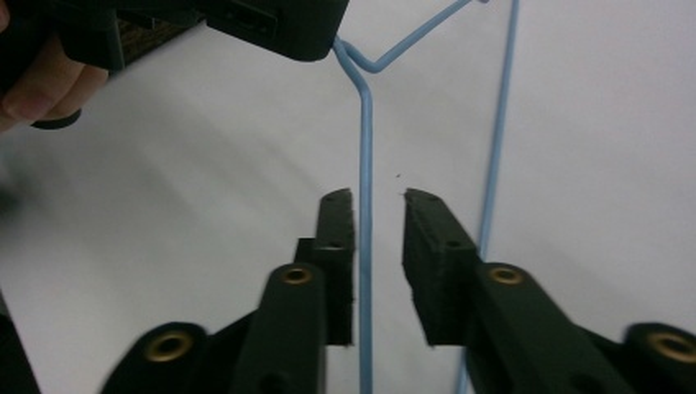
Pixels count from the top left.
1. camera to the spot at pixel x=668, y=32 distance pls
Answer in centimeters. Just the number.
22.7
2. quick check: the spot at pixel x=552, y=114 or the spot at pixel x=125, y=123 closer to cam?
spot at pixel x=552, y=114
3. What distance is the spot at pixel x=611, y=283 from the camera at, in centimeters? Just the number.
16.2
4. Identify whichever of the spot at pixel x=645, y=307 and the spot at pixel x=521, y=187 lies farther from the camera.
spot at pixel x=521, y=187
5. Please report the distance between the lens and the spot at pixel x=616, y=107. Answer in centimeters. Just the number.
20.5
